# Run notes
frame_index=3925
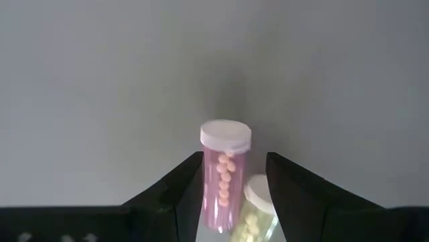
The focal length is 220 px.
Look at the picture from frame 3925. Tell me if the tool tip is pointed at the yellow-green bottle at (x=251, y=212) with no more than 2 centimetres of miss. No.
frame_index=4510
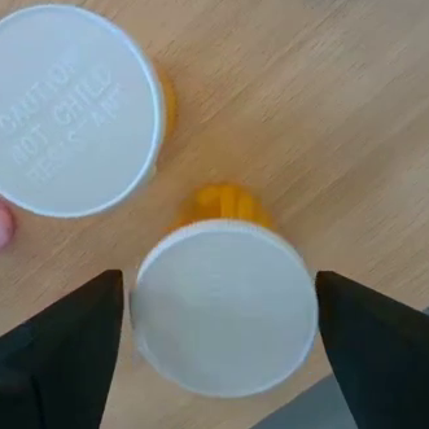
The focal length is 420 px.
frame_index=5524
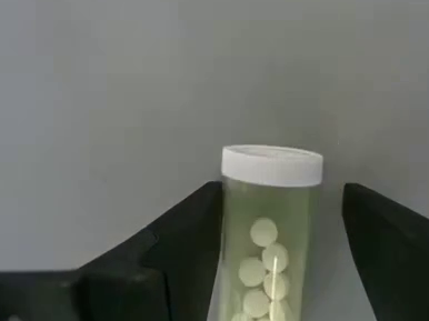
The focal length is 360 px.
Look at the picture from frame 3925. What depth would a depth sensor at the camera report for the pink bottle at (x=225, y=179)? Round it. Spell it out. Twelve centimetres.
